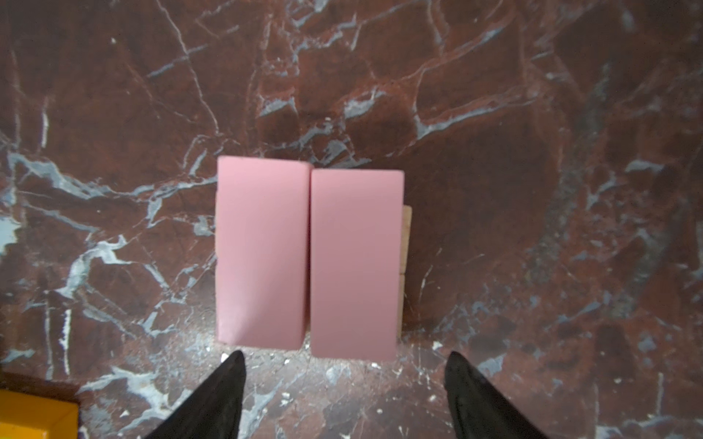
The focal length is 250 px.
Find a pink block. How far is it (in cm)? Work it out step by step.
Location: (355, 197)
Edges: (353, 358), (357, 169)
Size in pixels = sqrt((357 - 353)^2 + (358 - 169)^2) = 189 px
Actual size: about 6.0 cm
Depth = focal length * actual size / size in pixels = 250 * 6.0 / 189 = 7.9 cm
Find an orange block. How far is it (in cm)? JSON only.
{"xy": [57, 413], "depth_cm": 11.8}
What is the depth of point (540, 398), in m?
0.116
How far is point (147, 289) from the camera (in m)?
0.116
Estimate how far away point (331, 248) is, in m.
0.081
